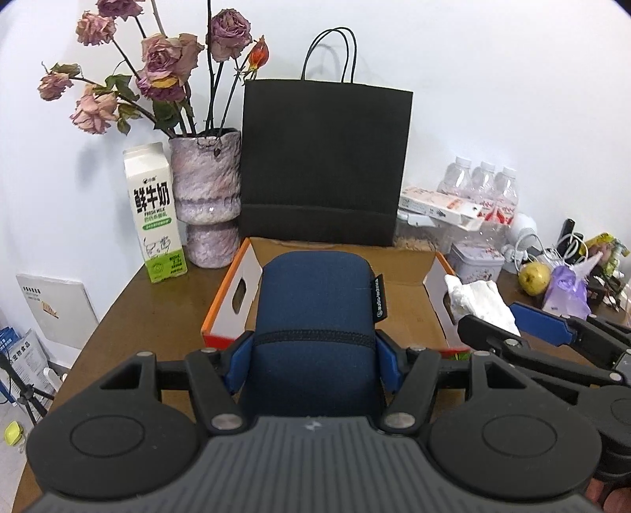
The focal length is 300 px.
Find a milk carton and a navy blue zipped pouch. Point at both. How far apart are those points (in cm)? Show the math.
Milk carton: at (154, 213), depth ≈ 41.6 cm
Navy blue zipped pouch: at (316, 312), depth ≈ 13.7 cm
Difference in the image plane ≈ 27.5 cm
Depth difference = 41.6 − 13.7 = 27.9 cm
Total distance = √(difference in the image plane² + depth difference²) = √(27.5² + 27.9²) = 39.2 cm
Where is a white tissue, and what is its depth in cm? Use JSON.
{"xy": [473, 300], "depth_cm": 16.5}
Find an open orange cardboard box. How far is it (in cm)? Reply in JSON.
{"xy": [227, 312], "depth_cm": 34.7}
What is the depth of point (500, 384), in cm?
7.6
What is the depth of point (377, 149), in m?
0.407
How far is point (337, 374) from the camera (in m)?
0.117
